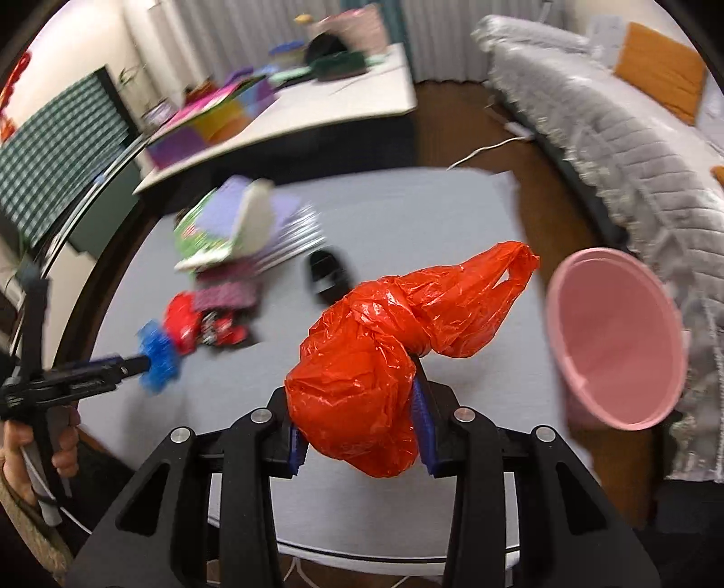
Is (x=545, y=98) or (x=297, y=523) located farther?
(x=545, y=98)

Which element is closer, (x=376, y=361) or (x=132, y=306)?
(x=376, y=361)

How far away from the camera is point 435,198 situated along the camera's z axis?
0.332 meters

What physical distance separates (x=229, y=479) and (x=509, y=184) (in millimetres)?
488

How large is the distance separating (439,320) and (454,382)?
12.5cm

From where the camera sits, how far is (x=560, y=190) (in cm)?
71.6

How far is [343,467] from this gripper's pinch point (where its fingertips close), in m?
0.117

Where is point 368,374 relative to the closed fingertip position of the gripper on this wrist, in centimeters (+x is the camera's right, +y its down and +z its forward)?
(0.1, -1.3, -4.6)

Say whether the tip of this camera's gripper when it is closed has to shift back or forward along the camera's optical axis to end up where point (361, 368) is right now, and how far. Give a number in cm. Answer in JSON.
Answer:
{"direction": "back", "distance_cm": 4.5}

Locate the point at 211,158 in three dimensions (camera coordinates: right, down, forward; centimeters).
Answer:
(-25.3, -23.3, 37.4)

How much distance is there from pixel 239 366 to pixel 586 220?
3.133 ft

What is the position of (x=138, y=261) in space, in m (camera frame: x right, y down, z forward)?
(-0.458, -0.073, 0.429)

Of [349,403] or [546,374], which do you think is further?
[546,374]

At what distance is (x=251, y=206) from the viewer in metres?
0.243

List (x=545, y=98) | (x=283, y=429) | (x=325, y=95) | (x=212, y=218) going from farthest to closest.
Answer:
1. (x=545, y=98)
2. (x=325, y=95)
3. (x=212, y=218)
4. (x=283, y=429)

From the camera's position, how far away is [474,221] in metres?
0.299

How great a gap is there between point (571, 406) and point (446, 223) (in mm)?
254

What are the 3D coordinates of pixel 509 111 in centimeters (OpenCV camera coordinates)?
(80.3, -101.1, 110.3)

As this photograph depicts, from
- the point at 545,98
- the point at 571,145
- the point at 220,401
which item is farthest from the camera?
the point at 545,98

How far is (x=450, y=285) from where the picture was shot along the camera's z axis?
0.372 ft

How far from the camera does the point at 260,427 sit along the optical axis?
70 millimetres

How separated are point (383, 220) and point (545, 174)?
2.813 feet

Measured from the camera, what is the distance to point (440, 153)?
93.5 centimetres

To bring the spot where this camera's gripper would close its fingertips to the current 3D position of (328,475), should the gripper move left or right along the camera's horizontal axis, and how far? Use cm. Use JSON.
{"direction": "left", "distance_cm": 2.8}

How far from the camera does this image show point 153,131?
1102 millimetres

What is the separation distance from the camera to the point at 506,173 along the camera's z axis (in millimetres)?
407

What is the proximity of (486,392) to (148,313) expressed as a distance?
45.6 centimetres
